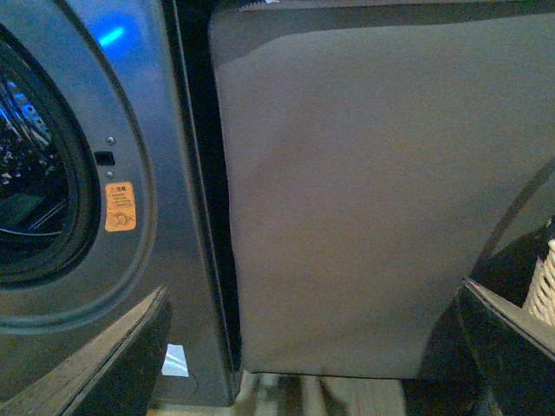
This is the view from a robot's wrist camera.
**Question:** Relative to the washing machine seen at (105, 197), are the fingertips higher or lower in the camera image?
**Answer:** lower

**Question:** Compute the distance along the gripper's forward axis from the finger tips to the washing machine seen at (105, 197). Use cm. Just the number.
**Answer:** 26.3

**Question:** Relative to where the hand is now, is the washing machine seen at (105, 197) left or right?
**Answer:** left

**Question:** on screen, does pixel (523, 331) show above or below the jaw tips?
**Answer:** below

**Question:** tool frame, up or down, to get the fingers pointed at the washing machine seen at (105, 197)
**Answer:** down

